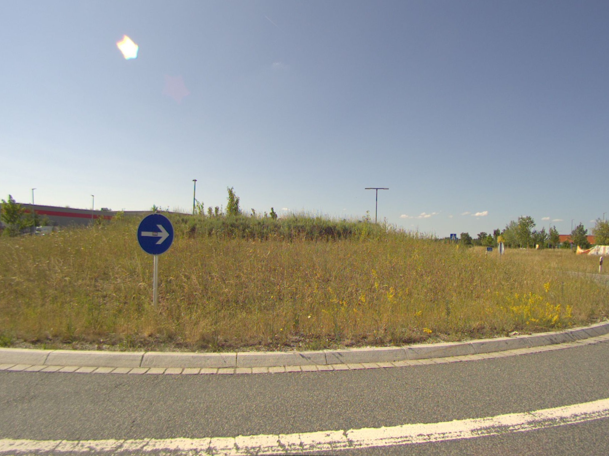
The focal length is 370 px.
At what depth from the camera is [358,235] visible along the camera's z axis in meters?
12.3

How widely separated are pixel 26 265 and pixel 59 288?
189cm

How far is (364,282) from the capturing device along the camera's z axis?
301 inches

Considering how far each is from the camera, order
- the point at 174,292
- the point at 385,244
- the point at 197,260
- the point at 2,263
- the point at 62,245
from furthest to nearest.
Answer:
the point at 385,244 > the point at 62,245 > the point at 2,263 > the point at 197,260 > the point at 174,292

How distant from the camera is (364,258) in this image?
29.7ft

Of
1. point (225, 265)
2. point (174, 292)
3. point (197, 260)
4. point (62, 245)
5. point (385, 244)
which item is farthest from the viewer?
point (385, 244)

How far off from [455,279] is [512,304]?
7.53 ft

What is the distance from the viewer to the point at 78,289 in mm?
6888

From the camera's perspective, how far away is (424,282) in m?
7.39

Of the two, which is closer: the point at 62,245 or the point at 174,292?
the point at 174,292

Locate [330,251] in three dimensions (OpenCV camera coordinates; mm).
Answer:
(661, 583, 9634)

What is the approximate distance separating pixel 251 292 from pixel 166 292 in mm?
1560

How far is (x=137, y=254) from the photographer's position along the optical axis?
27.9 feet

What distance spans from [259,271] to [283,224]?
14.8ft

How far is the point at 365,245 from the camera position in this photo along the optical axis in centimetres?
1084

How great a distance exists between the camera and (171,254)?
772cm

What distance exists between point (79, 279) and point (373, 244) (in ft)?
25.0

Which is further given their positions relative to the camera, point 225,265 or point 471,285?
point 471,285

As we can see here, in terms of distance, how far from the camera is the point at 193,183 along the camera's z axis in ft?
124

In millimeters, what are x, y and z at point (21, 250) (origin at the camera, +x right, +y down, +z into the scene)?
(-7277, 552, 9505)

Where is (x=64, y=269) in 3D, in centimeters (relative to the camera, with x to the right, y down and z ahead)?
(-490, 82, 756)

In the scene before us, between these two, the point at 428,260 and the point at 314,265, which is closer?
the point at 314,265

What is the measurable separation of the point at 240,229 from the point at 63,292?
18.0ft
